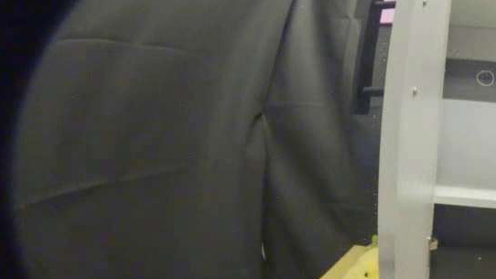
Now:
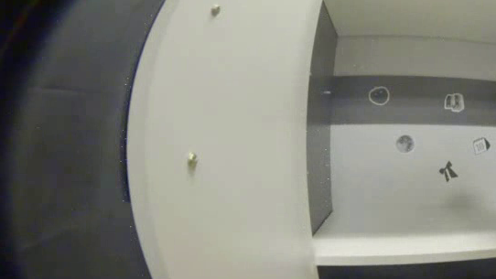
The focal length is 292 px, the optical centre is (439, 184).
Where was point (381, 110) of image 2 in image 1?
[486, 90]
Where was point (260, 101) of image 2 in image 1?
[428, 69]
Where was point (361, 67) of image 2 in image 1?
[470, 52]
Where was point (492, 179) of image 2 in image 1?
out of view
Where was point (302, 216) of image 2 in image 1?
[433, 161]
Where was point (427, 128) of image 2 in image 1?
out of view
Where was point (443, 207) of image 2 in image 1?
out of view
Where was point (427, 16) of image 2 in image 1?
out of view
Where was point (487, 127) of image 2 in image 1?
out of view
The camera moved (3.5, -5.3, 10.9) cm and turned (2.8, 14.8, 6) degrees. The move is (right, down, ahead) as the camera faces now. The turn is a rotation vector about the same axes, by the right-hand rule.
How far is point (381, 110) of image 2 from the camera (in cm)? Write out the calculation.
In image 1: (486, 90)
Lens distortion: too large to triangulate
Depth by eye ≈ 56.6 cm
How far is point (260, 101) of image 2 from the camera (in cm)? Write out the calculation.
In image 1: (428, 69)
Lens distortion: too large to triangulate
Depth by eye ≈ 19.1 cm
